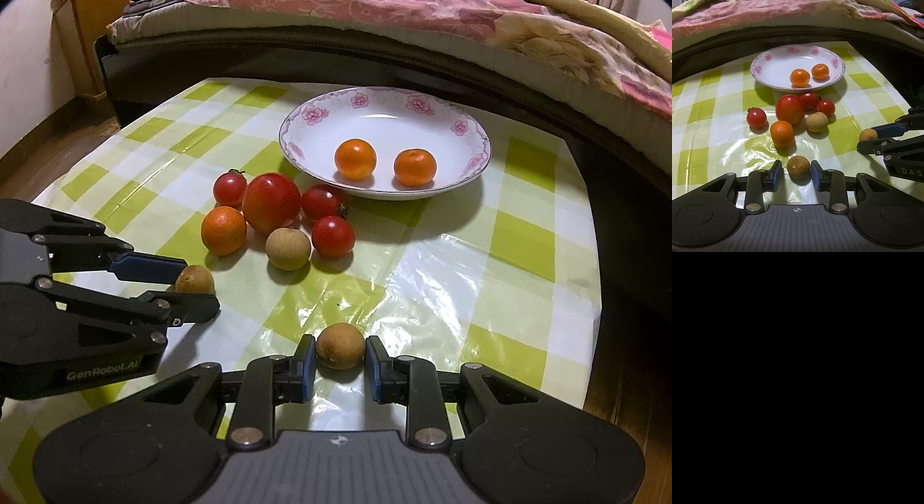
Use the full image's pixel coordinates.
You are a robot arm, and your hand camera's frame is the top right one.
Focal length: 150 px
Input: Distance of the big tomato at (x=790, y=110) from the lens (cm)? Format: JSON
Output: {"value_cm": 18}
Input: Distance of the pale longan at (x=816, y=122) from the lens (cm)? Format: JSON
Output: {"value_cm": 18}
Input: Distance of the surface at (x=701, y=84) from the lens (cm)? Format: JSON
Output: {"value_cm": 27}
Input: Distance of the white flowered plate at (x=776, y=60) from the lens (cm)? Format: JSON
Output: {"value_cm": 30}
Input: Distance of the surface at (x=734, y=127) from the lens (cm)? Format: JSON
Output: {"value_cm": 20}
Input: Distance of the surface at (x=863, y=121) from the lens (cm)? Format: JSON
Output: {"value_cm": 21}
